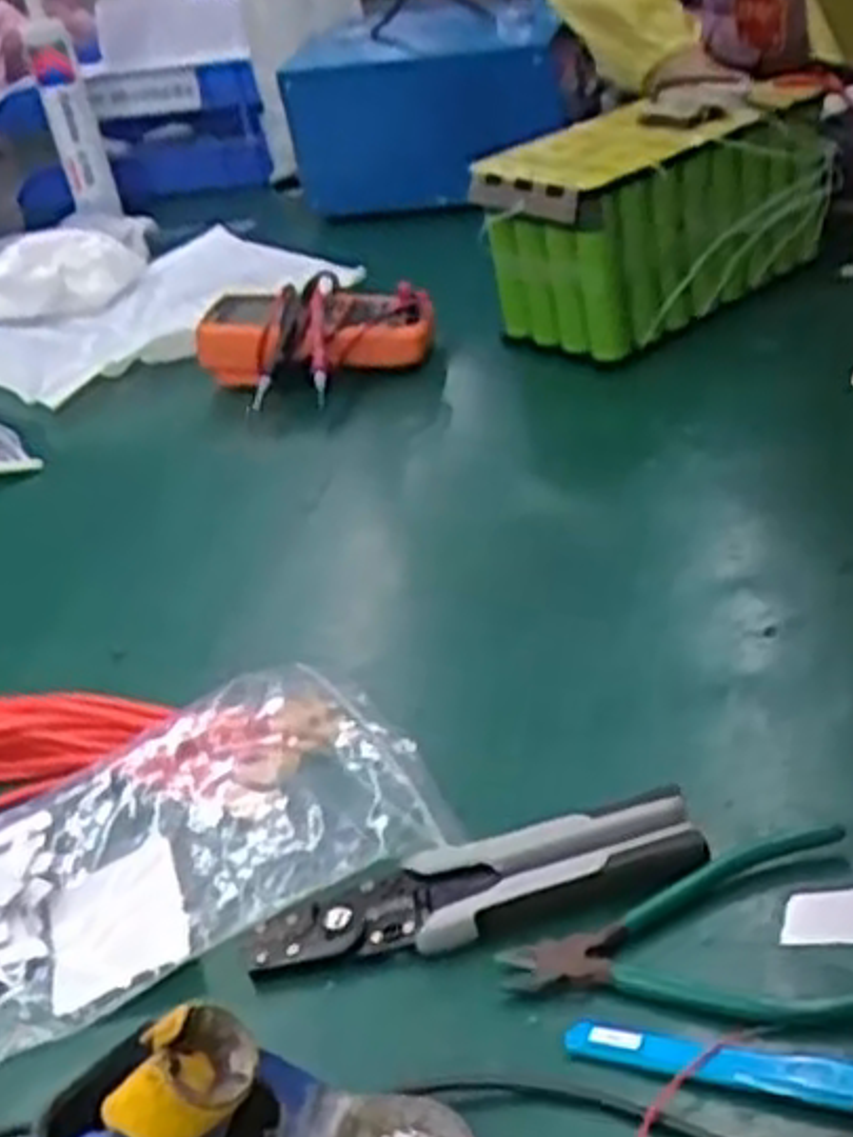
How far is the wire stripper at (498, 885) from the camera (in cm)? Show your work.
Edge pixels: (248, 963), (690, 818)
Actual span ≈ 20.1 cm
Apparent span = √((690 - 248)² + (963 - 818)²) = 465 px
Focal length ≈ 1380 px
Distance from the camera = focal length × actual span / apparent span = 1380 × 20.1 / 465 = 59.7 cm
